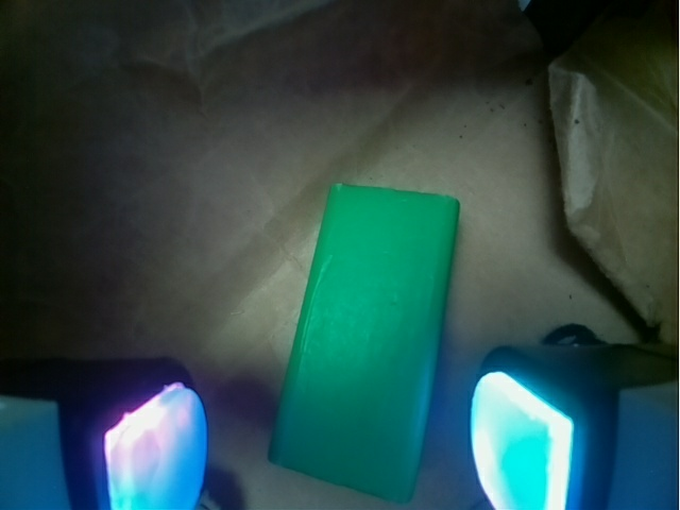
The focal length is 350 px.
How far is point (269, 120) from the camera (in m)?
0.081
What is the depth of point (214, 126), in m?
0.075
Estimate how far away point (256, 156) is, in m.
0.083
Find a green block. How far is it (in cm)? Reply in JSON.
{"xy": [359, 376], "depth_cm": 6.9}
